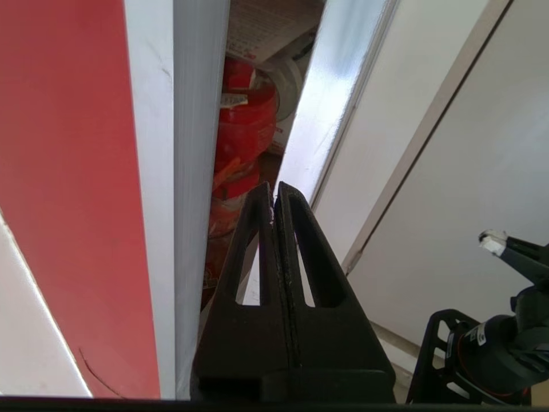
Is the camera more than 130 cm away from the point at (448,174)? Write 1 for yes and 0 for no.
0
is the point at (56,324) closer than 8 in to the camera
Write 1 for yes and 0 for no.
0
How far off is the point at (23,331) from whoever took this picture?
36.7 cm
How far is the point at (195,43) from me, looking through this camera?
14.9 cm
